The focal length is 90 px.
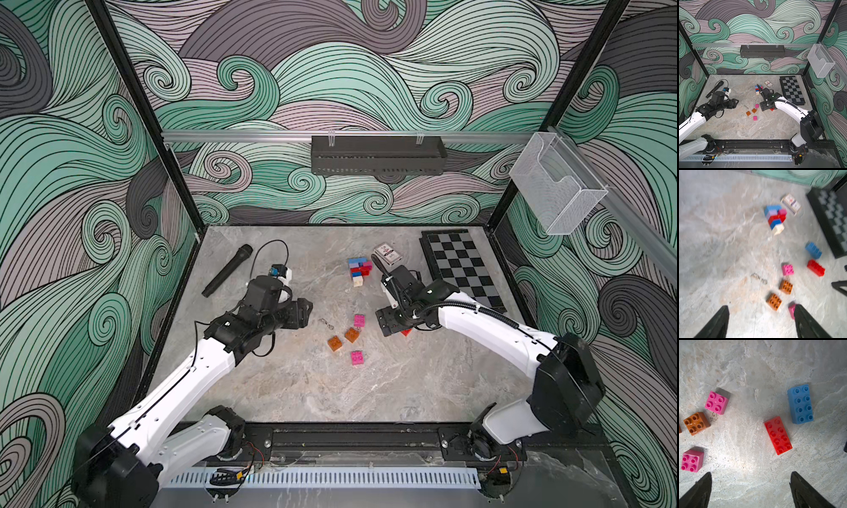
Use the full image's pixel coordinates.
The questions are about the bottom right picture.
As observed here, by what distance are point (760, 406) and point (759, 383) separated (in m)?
0.041

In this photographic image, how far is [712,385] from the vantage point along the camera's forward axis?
0.558 feet

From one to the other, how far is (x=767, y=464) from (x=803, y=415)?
11.7cm

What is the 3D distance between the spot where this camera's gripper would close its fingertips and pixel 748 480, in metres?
0.129

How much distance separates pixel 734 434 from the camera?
0.616 feet

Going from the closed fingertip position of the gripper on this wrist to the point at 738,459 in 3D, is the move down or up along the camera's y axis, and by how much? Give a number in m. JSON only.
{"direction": "down", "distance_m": 0.021}

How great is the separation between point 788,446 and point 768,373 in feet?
0.447

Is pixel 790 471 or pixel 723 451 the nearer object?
pixel 723 451

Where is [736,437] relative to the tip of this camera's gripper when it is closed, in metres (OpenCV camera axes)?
(-0.042, -0.025, 0.094)

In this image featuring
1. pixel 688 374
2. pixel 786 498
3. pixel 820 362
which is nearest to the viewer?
pixel 688 374

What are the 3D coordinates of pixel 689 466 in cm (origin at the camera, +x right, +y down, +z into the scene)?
(-13.9, 7.5, 16.2)

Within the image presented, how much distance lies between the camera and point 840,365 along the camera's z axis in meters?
0.208

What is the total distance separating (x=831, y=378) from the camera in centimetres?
20.8

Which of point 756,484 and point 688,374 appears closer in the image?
point 688,374

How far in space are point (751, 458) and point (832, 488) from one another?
19.9cm

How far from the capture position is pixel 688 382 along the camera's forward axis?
0.162m

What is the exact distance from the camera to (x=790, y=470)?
0.714ft

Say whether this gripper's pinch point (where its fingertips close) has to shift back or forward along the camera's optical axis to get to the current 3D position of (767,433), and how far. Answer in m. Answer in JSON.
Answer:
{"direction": "forward", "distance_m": 0.103}

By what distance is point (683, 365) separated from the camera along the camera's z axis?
0.157 metres

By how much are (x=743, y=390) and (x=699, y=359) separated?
9.7 cm

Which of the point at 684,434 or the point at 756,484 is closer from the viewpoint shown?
the point at 684,434

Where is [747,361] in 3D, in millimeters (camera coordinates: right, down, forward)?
(-30, -111, 176)

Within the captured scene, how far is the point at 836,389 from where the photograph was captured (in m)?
0.212

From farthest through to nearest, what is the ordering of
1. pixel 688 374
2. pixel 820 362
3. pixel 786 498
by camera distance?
pixel 786 498, pixel 820 362, pixel 688 374

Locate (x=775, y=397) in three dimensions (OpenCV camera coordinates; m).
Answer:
(0.023, -0.050, 0.192)

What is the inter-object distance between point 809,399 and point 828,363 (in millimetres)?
86

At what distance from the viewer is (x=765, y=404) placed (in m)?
0.191
